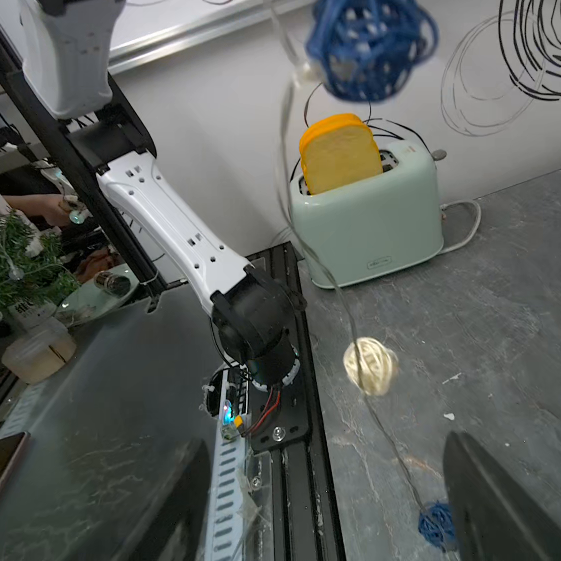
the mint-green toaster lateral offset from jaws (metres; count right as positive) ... +0.062
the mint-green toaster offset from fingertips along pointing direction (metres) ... 0.401
